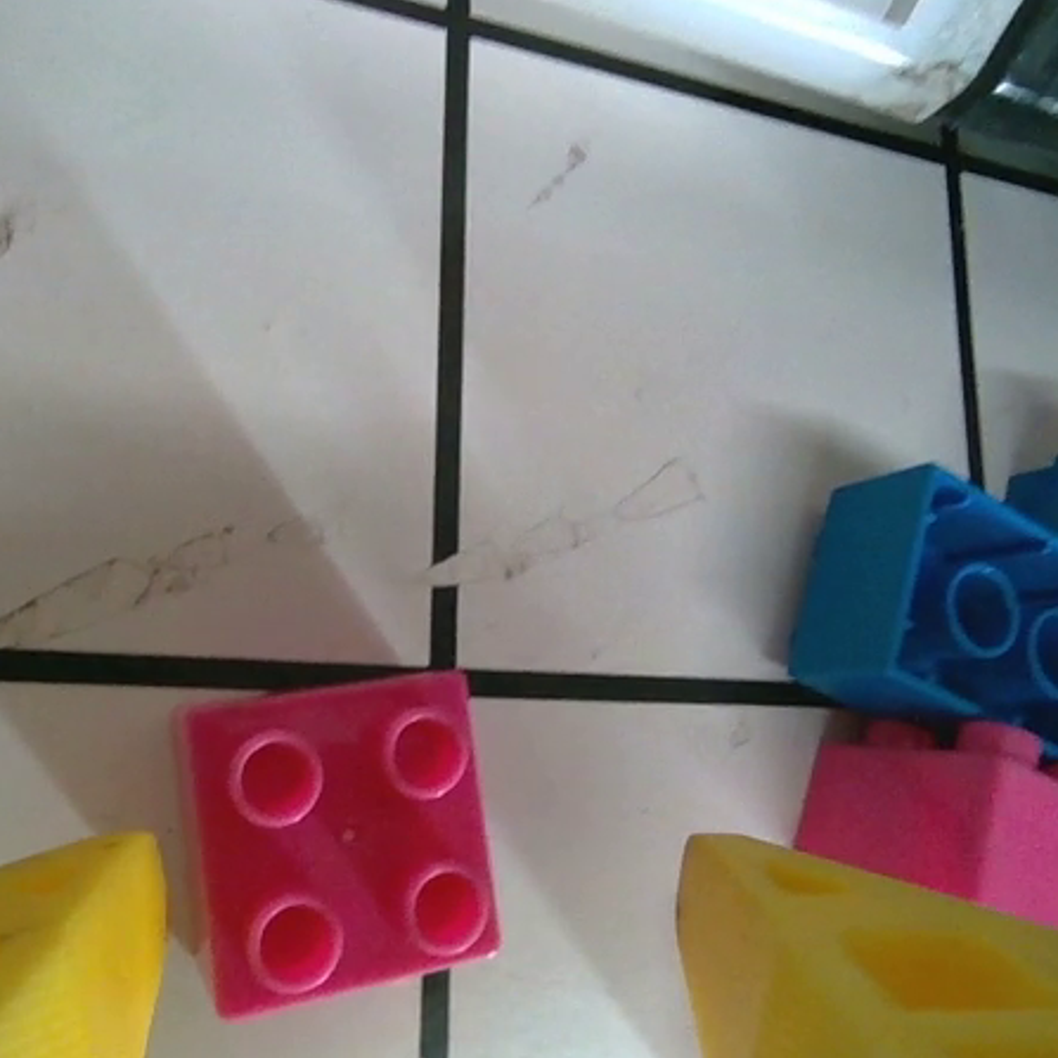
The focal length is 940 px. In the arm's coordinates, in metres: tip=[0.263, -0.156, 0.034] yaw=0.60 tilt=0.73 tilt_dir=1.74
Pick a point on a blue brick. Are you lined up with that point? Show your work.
Blue brick: at (978, 616)
Where the gripper would land if it went straight down: (404, 872)
Offset right in the picture ≈ 0.089 m
Offset up in the picture ≈ 0.030 m
Picture right, in the arm's axes = (cos(yaw), sin(yaw)) = (cos(0.60), sin(0.60)) = (0.825, 0.565)
Picture up, in the arm's axes = (-sin(yaw), cos(yaw)) = (-0.565, 0.825)
Move = offset right · picture right + offset up · picture up = 0.089 · (0.825, 0.565) + 0.030 · (-0.565, 0.825) = (0.056, 0.075) m
Target = tip + move = (0.263, -0.156) + (0.056, 0.075) = (0.319, -0.081) m
Distance to move = √(0.056² + 0.075²) = 0.094 m
Lined up (within 0.02 m)? 0.094 ≥ 0.02, so no
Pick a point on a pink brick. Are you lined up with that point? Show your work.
Pink brick: at (978, 820)
Where the gripper would land if it went straight down: (404, 872)
Offset right in the picture ≈ 0.071 m
Offset up in the picture ≈ 0.003 m
Picture right, in the arm's axes = (cos(yaw), sin(yaw)) = (cos(0.60), sin(0.60)) = (0.825, 0.565)
Picture up, in the arm's axes = (-sin(yaw), cos(yaw)) = (-0.565, 0.825)
Move = offset right · picture right + offset up · picture up = 0.071 · (0.825, 0.565) + 0.003 · (-0.565, 0.825) = (0.057, 0.043) m
Target = tip + move = (0.263, -0.156) + (0.057, 0.043) = (0.320, -0.113) m
Distance to move = √(0.057² + 0.043²) = 0.071 m
Lined up (within 0.02 m)? 0.071 ≥ 0.02, so no
